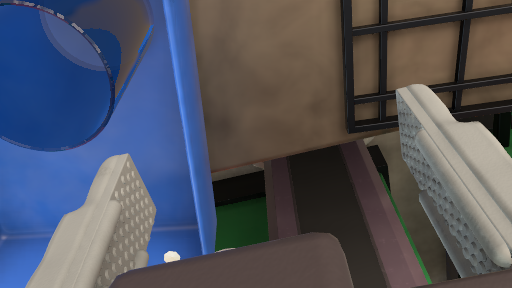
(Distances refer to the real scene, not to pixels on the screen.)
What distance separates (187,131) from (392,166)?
1301 mm

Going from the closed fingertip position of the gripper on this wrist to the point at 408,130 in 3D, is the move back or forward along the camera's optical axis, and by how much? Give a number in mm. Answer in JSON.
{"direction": "back", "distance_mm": 20}

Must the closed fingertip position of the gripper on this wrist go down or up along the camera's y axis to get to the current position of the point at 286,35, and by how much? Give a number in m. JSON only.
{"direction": "up", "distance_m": 0.096}

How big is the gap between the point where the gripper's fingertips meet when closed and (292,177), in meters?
0.793

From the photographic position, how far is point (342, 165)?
0.936 m

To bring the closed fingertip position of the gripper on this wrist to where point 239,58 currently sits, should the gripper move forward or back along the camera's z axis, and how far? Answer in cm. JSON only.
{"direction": "forward", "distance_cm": 22.0}

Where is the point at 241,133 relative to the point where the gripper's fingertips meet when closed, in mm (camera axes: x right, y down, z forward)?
(-18, -14, 260)

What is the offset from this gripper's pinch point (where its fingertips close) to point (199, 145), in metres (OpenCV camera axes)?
(-0.051, -0.002, 0.203)

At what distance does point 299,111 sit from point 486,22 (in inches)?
6.88

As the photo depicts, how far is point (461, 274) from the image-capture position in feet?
0.357

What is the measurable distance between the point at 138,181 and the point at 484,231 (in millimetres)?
112

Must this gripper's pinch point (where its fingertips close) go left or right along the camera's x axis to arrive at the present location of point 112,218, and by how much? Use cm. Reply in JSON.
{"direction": "left", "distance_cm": 4.6}

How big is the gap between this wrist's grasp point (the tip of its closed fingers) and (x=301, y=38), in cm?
23.5

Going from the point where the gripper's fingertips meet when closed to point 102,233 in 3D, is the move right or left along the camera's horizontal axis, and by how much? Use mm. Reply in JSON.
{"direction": "left", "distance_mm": 47}

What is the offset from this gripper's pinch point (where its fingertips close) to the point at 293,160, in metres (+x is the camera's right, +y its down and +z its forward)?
(0.082, 0.034, 0.839)

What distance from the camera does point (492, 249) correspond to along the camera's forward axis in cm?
8.6

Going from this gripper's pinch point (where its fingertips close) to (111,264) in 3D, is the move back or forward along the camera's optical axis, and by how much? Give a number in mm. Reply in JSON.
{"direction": "back", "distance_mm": 33}

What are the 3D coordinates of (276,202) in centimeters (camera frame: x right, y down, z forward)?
(4.2, 12.0, 88.9)

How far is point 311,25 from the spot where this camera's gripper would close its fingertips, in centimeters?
23.5

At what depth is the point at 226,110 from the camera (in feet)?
1.329
